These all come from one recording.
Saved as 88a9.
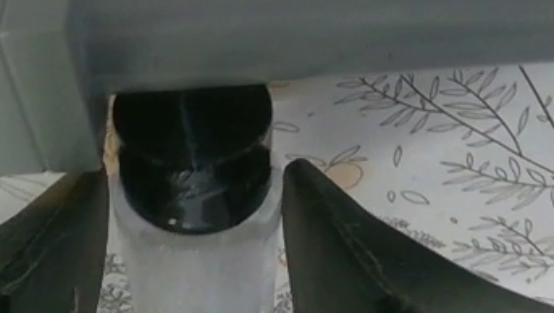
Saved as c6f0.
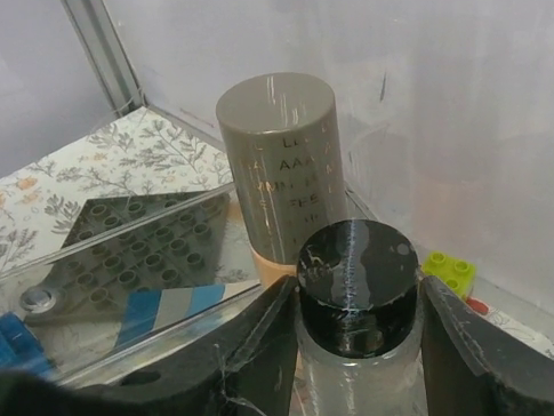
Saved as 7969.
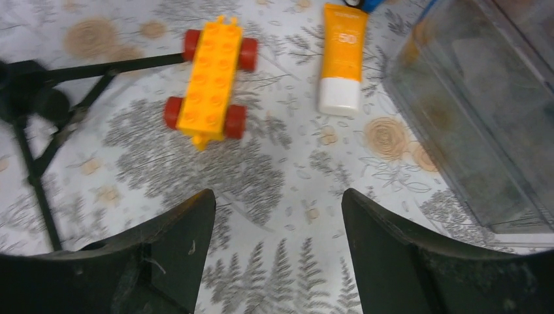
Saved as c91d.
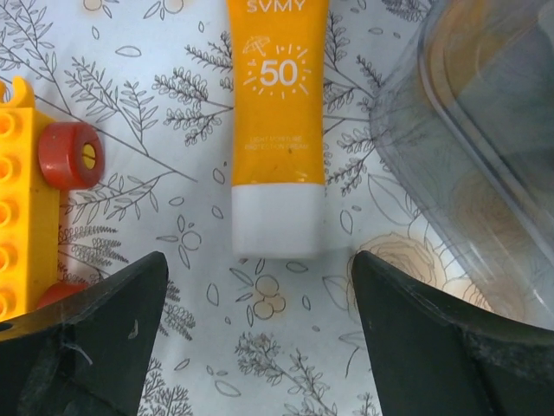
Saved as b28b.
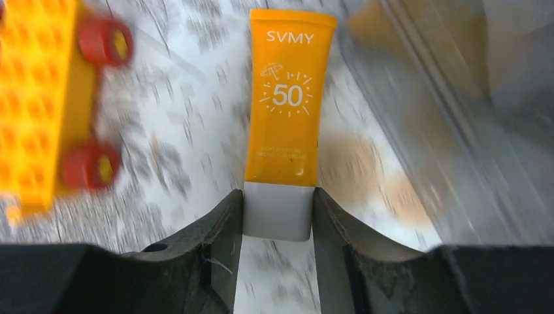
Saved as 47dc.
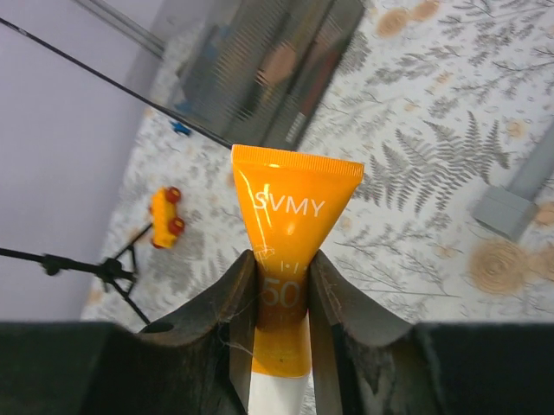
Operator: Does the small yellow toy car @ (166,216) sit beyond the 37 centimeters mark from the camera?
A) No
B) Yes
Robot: B
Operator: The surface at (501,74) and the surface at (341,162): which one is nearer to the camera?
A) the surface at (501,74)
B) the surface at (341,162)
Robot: B
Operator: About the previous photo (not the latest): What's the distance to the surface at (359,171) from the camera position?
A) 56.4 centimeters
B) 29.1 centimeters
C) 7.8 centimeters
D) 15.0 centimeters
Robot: D
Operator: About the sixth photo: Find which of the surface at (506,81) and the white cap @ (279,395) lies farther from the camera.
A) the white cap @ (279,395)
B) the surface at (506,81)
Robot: B
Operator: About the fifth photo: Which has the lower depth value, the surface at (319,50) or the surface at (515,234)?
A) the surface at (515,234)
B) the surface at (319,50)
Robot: B
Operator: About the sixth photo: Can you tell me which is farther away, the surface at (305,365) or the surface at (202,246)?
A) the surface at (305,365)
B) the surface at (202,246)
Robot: B
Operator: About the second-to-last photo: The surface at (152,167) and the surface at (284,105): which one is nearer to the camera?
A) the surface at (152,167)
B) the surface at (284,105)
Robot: B
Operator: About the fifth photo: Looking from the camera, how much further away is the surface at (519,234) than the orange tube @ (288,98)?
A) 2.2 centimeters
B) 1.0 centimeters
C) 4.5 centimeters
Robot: A
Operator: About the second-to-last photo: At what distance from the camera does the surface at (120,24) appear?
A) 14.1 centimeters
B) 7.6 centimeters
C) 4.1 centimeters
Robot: A
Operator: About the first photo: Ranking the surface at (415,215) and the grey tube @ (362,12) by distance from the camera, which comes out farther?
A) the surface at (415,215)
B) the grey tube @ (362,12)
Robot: A
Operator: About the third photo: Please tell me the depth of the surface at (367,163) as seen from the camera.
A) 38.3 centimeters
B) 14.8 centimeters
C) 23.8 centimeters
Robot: C
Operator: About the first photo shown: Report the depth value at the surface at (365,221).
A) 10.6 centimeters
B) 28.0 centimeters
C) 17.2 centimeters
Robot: A
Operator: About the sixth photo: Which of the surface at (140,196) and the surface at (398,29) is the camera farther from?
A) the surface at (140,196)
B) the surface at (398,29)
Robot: A
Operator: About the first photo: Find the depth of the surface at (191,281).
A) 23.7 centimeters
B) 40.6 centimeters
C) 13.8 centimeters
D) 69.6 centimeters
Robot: C
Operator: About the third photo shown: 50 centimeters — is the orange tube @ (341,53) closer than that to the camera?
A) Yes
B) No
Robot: A
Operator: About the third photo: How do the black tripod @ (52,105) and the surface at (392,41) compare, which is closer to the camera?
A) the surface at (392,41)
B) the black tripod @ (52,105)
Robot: B
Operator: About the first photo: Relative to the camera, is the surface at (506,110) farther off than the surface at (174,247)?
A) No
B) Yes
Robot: B
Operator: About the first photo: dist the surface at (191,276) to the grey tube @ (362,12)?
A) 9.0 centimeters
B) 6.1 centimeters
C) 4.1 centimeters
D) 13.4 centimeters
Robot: B
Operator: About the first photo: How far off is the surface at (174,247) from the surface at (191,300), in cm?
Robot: 1.7 centimeters.
